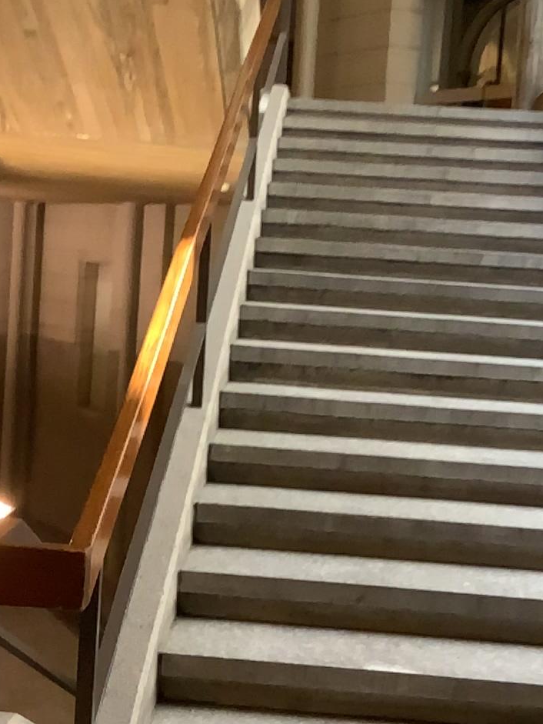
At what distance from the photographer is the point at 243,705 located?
11.4 ft

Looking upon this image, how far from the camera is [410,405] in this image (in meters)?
4.75

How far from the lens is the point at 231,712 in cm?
346

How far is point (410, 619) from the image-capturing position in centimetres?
378

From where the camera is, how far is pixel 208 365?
4.22m

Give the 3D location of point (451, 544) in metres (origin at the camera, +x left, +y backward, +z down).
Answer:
(-0.59, -4.05, 0.60)

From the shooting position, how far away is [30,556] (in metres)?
2.57

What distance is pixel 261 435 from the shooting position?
14.9 ft

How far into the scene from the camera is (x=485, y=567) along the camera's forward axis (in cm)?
398

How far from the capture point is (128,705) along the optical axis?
3.28 meters
